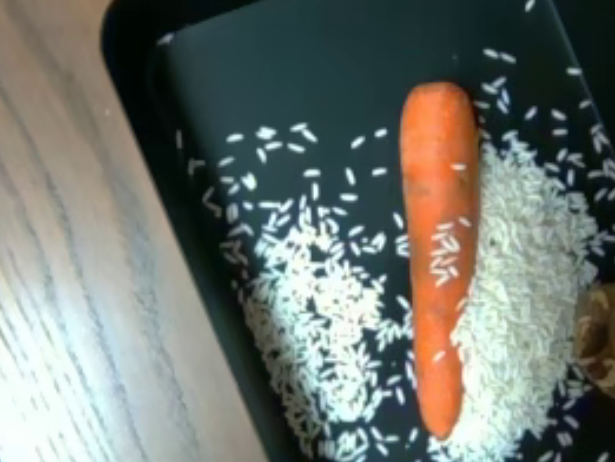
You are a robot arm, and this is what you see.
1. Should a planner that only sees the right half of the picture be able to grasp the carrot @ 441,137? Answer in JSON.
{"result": "yes"}
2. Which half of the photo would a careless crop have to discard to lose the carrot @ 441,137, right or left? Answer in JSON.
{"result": "right"}
